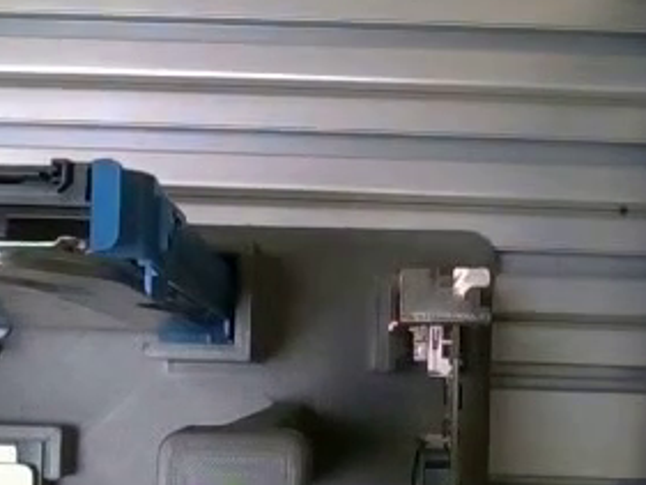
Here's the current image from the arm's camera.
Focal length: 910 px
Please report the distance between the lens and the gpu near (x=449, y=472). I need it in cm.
22.8 cm
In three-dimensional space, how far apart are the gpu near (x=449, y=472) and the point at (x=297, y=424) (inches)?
3.2 in
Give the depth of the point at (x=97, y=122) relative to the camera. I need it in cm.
32.9 cm
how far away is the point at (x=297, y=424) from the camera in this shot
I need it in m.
0.299 m
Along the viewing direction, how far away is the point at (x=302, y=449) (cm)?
16.8 cm
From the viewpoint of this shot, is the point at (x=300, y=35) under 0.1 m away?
no
